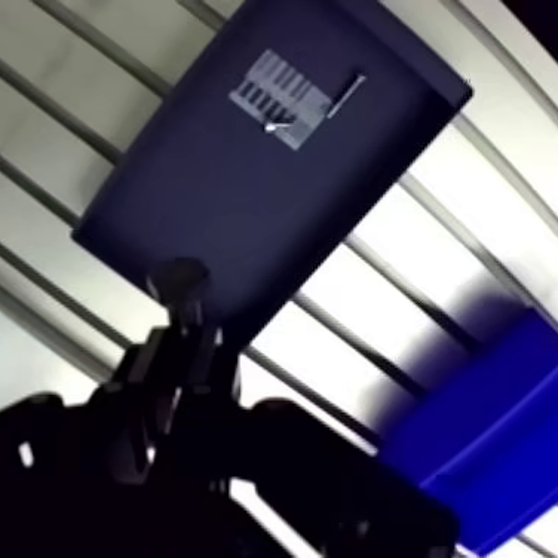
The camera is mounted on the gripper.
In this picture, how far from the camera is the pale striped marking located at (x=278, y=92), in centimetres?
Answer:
30.6 centimetres or so.
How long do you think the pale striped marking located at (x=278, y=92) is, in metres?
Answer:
Roughly 0.050 metres at its longest.
